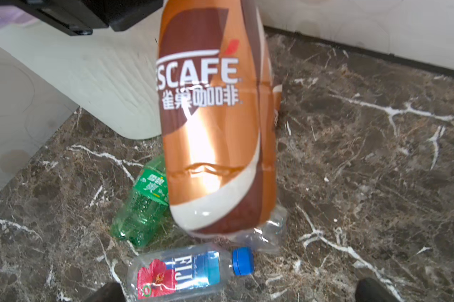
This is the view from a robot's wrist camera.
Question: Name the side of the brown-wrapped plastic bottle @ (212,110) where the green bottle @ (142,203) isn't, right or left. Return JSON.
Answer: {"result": "right"}

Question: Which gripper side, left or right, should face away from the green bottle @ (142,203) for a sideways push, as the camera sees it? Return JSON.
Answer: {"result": "right"}

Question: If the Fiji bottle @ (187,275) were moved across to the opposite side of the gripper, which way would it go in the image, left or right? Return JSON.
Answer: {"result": "right"}

